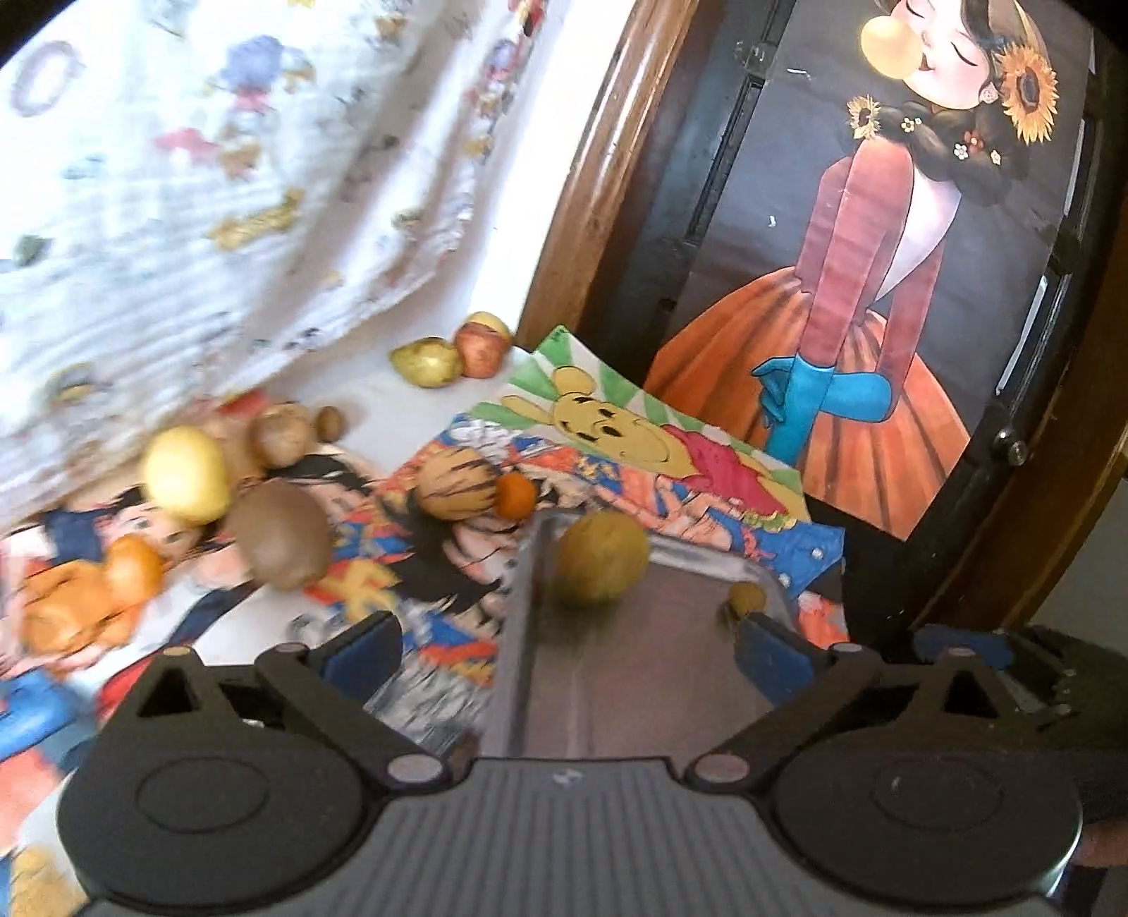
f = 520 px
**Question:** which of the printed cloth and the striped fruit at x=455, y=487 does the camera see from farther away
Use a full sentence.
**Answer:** When the printed cloth and the striped fruit at x=455, y=487 are compared by camera distance, the farther is the striped fruit.

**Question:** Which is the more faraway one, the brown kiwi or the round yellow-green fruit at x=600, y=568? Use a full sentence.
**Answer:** Between the brown kiwi and the round yellow-green fruit at x=600, y=568, the object deeper in the scene is the round yellow-green fruit.

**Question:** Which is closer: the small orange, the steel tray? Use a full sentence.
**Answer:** Of the small orange and the steel tray, the lower depth value goes to the steel tray.

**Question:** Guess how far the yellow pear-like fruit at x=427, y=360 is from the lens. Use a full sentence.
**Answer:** The estimated depth of the yellow pear-like fruit at x=427, y=360 from the camera is 47.5 centimeters.

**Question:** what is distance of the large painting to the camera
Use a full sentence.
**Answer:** Measured from the camera, the large painting is 70.3 centimeters away.

